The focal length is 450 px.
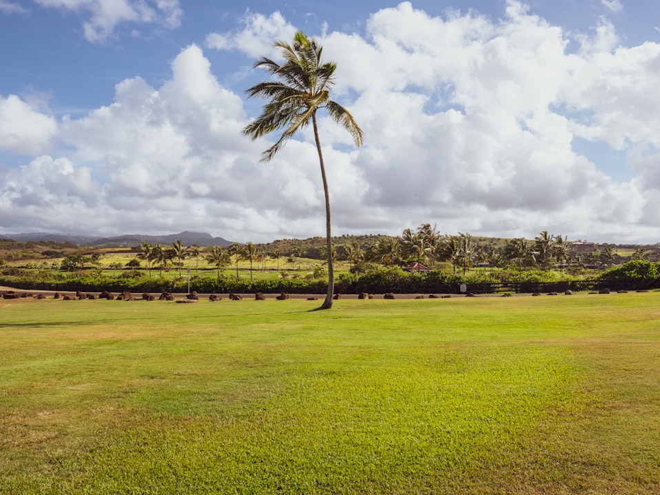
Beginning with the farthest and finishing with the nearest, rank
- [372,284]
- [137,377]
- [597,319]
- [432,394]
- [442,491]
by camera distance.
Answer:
[372,284]
[597,319]
[137,377]
[432,394]
[442,491]

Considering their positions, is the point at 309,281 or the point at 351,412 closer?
the point at 351,412

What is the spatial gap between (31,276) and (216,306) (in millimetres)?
57272

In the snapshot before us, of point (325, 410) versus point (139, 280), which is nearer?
point (325, 410)

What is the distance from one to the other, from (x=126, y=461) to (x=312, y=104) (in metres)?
22.5

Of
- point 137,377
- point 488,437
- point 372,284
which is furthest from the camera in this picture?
point 372,284

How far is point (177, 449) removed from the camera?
20.1ft

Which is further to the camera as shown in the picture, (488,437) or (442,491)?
(488,437)

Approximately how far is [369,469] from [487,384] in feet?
12.9

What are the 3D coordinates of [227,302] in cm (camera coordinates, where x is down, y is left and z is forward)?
(435, 818, 3599)

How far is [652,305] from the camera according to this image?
23.5m

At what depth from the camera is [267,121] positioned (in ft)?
86.3

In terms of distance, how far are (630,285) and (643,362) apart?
39.9 m

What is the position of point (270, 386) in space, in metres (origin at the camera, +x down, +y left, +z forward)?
(2.69, 1.15, 8.75)

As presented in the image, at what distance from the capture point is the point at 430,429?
6650mm

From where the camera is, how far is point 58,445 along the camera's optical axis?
247 inches

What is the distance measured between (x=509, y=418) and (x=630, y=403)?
2194mm

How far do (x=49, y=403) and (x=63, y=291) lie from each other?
191 ft

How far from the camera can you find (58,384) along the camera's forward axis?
29.6ft

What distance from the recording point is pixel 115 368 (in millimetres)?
10324

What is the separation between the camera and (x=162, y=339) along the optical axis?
1468 centimetres

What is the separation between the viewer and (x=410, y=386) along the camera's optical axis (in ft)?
28.2

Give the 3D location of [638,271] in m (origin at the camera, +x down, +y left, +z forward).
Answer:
(2.36, -29.73, 44.32)
